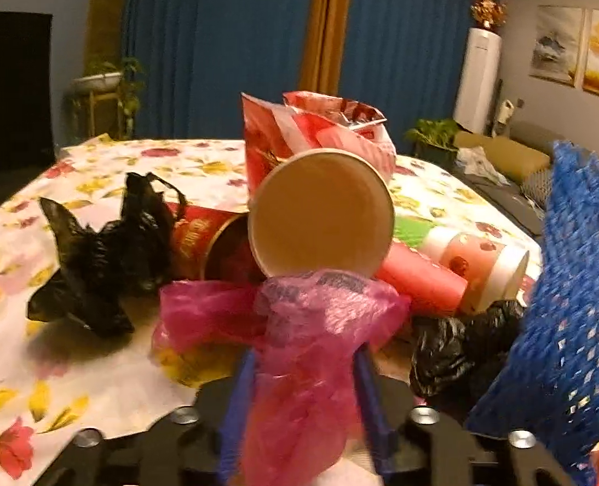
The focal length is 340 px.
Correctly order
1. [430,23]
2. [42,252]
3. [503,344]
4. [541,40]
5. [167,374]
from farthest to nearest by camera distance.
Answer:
[430,23], [541,40], [42,252], [167,374], [503,344]

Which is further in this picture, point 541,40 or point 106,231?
point 541,40

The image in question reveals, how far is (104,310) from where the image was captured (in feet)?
0.603

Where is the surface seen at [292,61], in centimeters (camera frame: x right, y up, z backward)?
(-6.8, 165.5, -271.5)

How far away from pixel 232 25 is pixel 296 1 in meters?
0.605

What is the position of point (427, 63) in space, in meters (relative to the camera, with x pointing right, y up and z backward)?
(1.240, 1.813, -2.793)

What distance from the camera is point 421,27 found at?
2.602m

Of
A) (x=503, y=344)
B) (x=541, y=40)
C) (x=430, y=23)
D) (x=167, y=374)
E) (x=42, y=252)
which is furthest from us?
(x=430, y=23)

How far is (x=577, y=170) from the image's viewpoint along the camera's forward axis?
120mm

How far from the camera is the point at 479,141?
2.480m

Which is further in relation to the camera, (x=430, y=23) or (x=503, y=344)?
(x=430, y=23)

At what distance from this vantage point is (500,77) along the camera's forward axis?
2724mm

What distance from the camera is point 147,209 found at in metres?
0.194

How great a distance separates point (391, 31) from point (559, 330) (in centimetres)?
335.4

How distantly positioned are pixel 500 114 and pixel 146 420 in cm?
363.7

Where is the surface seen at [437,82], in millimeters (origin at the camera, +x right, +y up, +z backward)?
(1371, 1655, -2890)

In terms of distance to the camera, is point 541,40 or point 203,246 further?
point 541,40

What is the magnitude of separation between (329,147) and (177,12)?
3.135 m

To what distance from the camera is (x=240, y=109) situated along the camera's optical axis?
286.4cm

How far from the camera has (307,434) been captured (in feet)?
0.339

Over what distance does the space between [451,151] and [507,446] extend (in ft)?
4.498

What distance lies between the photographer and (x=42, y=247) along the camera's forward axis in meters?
0.269

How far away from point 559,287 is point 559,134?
9.663 feet
